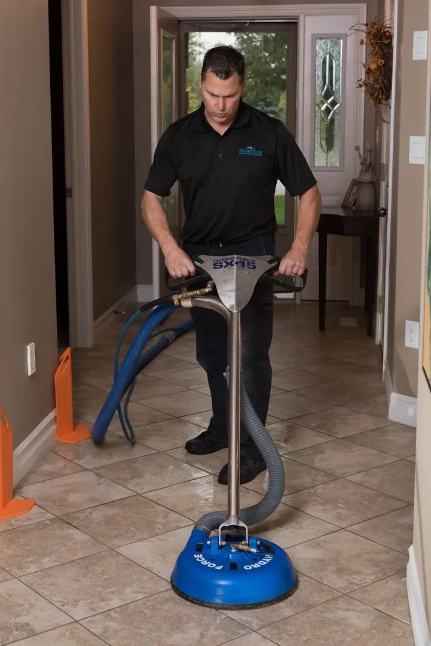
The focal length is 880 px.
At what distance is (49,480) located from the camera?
3.26 meters

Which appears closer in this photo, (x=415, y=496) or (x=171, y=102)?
(x=415, y=496)

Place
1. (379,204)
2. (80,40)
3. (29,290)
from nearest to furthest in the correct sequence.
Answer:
(29,290) < (80,40) < (379,204)

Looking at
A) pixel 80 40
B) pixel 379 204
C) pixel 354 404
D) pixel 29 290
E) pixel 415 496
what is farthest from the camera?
pixel 379 204

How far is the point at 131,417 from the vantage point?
13.3 ft

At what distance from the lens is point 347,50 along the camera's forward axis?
6512 mm

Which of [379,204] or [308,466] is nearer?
[308,466]

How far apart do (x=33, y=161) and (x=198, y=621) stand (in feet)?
6.35

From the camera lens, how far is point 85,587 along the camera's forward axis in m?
2.43

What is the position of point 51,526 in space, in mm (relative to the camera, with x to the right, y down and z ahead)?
(-531, 660, 2842)

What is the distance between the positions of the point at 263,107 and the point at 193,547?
613 centimetres

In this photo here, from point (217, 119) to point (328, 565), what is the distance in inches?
59.5

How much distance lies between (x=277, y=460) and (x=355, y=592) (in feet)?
1.37

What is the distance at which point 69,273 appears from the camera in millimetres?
5367

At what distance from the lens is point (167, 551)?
2.65 metres

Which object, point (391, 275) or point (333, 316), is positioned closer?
point (391, 275)

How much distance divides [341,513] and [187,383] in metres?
1.78

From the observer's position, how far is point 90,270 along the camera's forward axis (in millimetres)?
5434

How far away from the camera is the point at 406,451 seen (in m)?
3.57

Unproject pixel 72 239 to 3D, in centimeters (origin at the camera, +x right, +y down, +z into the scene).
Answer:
(-87, -50, 531)

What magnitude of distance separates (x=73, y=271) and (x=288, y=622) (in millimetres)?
3469

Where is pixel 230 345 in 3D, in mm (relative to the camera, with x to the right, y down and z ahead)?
(41, 61, 2402)

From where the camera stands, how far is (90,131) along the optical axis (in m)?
5.53
